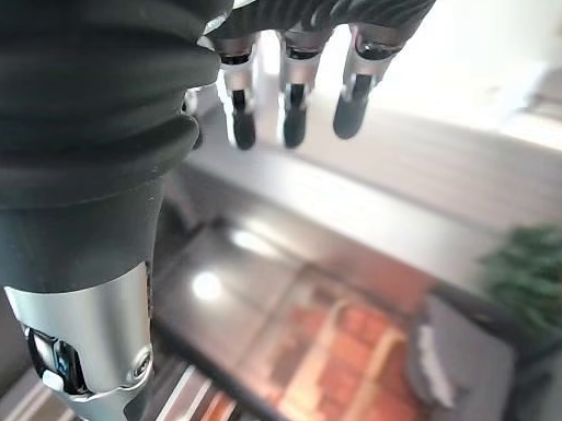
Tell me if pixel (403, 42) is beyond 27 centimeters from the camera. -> no
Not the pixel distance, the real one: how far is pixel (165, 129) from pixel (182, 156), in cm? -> 0.7
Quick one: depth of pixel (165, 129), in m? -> 0.063
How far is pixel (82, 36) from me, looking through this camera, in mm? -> 46
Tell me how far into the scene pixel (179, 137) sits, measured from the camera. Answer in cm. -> 6.5
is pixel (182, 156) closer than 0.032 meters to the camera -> no
